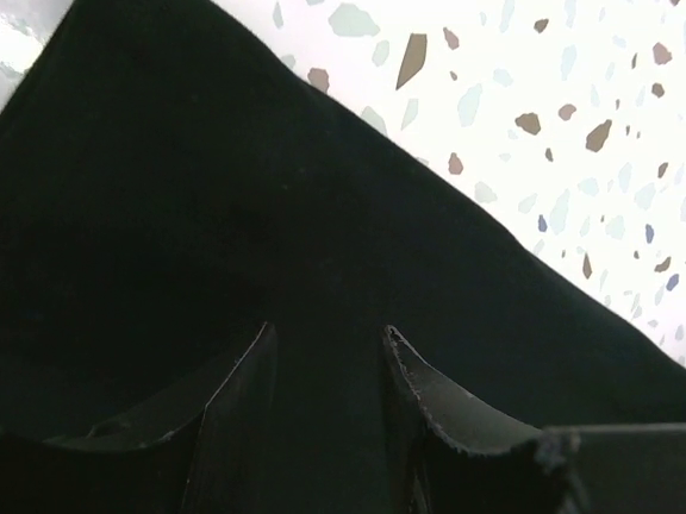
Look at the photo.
Give me the direct distance from the surface at 163,61 to the surface at 272,470.
A) 385 mm
B) 169 mm
C) 255 mm
=> B
Based on this photo, what's the distance between the surface at 335,357 and the surface at 450,433?
A) 144 mm
B) 74 mm
=> A
Can you tell me which is farther away, the surface at 544,413 or the surface at 450,433?
A) the surface at 450,433
B) the surface at 544,413
=> B
Along the optical axis, what's the offset from the surface at 163,61 to the surface at 272,470?
A) 81 mm
B) 37 mm
C) 55 mm
D) 119 mm
=> C
Please report the distance between the lens and the surface at 272,320.
A) 304 mm
B) 484 mm
C) 190 mm
=> C
How much distance separates the camera from the surface at 58,350?
A) 242 mm
B) 373 mm
C) 157 mm
D) 574 mm
=> C
What distance is the surface at 335,357 from the camera at?
A) 419 mm
B) 208 mm
=> B
